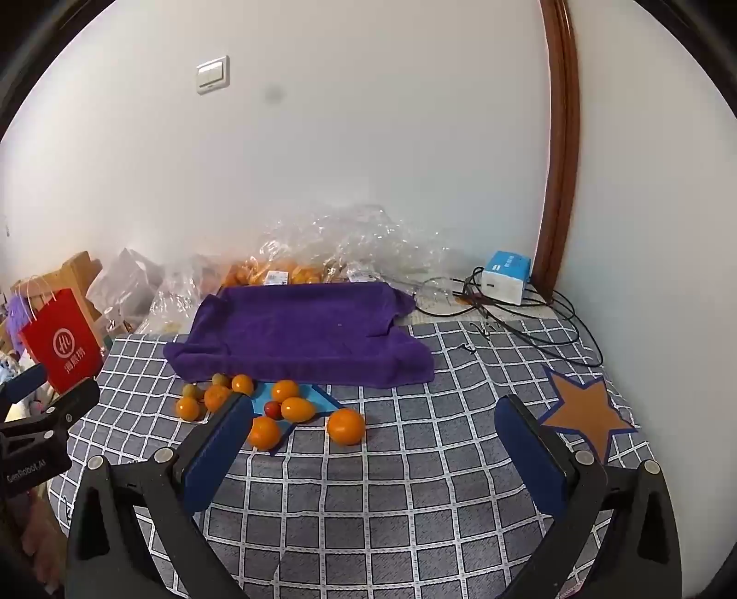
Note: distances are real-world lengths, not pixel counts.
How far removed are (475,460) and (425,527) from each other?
0.092m

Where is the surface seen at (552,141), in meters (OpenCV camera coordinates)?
(0.414, -0.400, 0.472)

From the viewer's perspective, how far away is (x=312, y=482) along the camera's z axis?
0.249 m

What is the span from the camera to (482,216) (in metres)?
0.603

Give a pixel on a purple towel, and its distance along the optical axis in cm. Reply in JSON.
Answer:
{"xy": [300, 332], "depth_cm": 45.2}

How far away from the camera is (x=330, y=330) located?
0.456 m

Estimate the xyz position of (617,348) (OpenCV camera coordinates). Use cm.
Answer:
(46.1, 6.7, 38.9)

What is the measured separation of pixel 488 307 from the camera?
51.5 cm

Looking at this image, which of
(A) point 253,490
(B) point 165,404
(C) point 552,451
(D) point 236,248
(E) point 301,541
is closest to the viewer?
(C) point 552,451

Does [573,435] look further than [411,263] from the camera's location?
No

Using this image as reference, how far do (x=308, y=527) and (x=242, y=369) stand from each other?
22.8 cm

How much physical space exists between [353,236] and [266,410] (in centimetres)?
40.5

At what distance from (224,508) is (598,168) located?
0.808 meters

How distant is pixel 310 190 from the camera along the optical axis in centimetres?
57.6

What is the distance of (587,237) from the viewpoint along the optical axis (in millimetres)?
472

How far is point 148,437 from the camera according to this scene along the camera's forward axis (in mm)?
259

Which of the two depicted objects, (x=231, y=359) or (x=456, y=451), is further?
(x=231, y=359)

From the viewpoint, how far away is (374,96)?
0.461 metres

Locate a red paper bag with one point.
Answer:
(62, 341)
